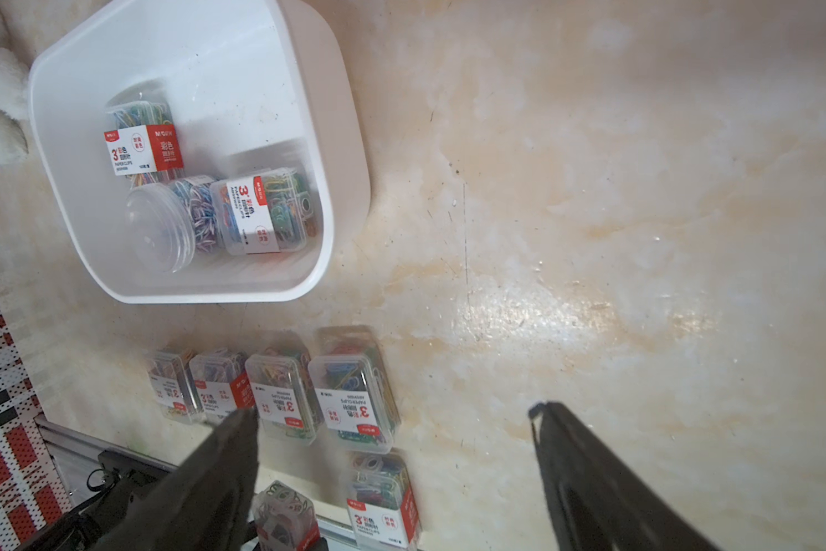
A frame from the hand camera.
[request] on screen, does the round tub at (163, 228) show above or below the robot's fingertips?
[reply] Above.
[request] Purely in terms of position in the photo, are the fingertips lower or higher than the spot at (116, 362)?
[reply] Lower.
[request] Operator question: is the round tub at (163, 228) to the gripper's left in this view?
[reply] Yes.
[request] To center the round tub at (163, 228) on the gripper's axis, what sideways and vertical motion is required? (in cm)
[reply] 15.8 to the left, 2.6 down
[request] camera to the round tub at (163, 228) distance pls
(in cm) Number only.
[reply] 25.3
